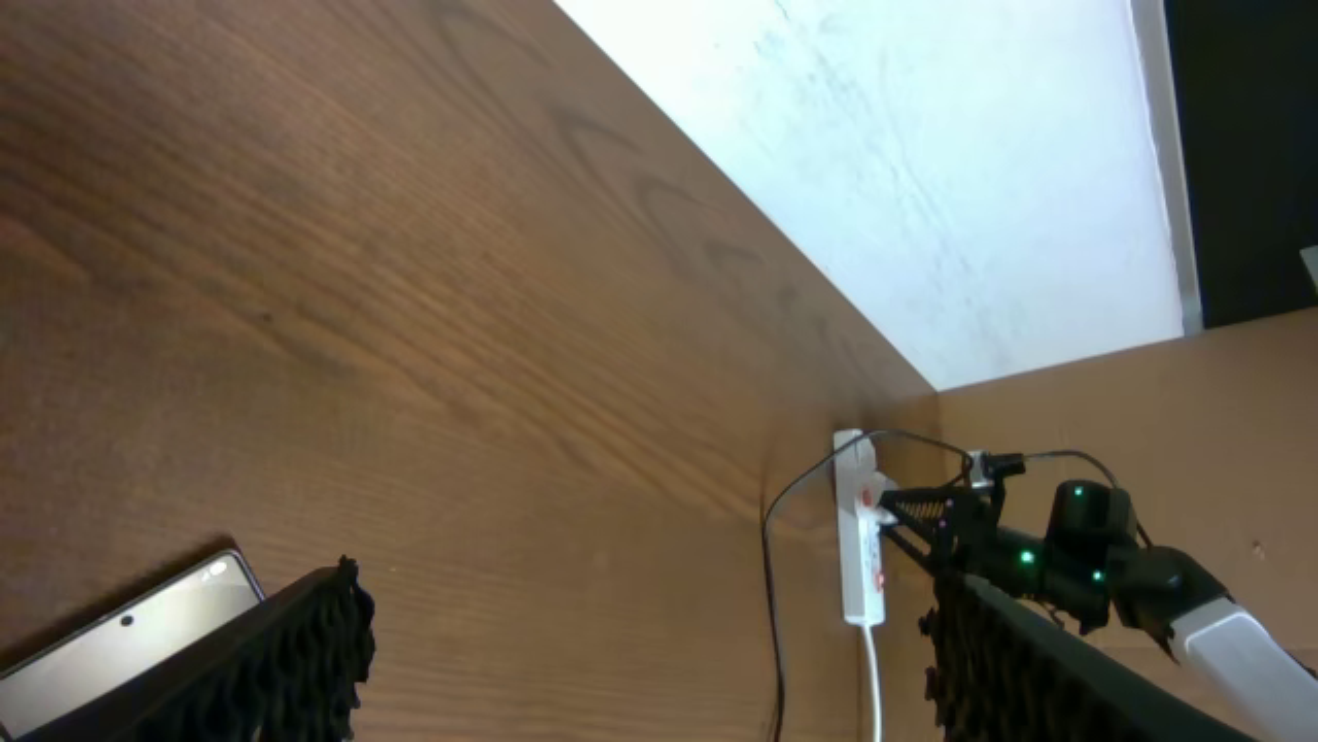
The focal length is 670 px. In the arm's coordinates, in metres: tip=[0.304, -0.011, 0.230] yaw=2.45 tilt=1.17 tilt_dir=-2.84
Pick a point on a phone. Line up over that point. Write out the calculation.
Phone: pixel (62, 679)
Going straight down, the gripper lands at: (114, 640)
Error right in the image: about -0.010 m
Error up in the image: about -0.013 m
Image right, in the arm's axes = (cos(yaw), sin(yaw)) = (cos(2.45), sin(2.45)) = (-0.770, 0.638)
Image up, in the arm's axes = (-sin(yaw), cos(yaw)) = (-0.638, -0.770)
Move = error right * image right + error up * image up = -0.010 * (-0.770, 0.638) + (-0.013) * (-0.638, -0.770) = (0.016, 0.004) m
Target = tip + move = (0.304, -0.011) + (0.016, 0.004) = (0.320, -0.007) m
Length of the move = sqrt(0.016^2 + 0.004^2) = 0.016 m
Lined up already (within 0.02 m)? 0.016 < 0.02, so yes
